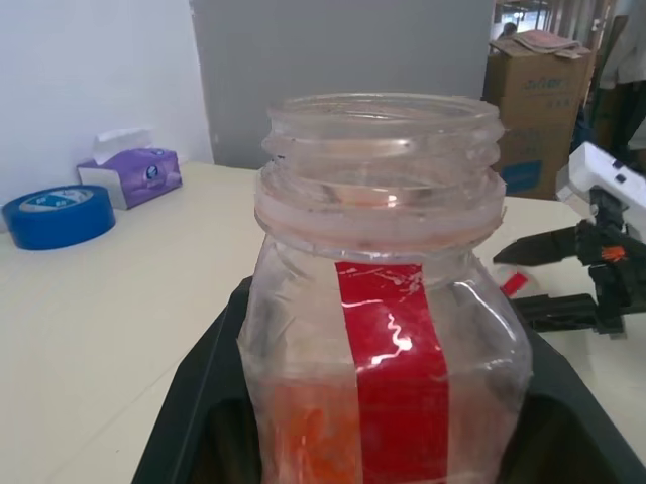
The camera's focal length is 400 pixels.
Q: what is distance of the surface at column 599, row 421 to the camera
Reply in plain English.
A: The surface at column 599, row 421 appears at a camera distance of 6.1cm.
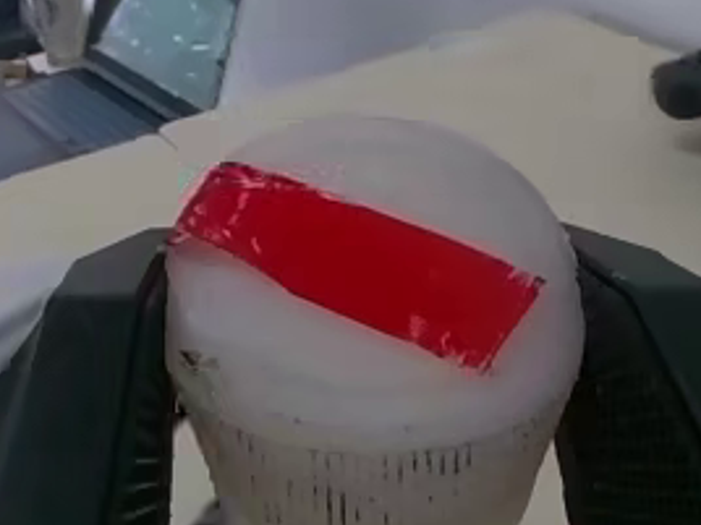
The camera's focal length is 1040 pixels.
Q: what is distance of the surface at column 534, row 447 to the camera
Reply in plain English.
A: The surface at column 534, row 447 appears at a camera distance of 8.3cm.
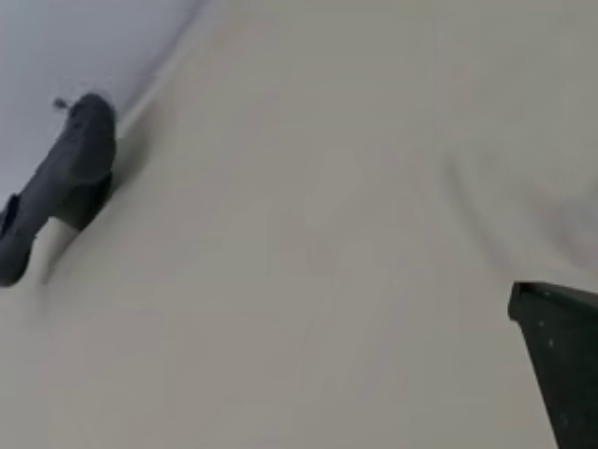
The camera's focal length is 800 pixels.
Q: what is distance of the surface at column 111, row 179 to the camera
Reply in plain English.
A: The surface at column 111, row 179 appears at a camera distance of 68.2cm.
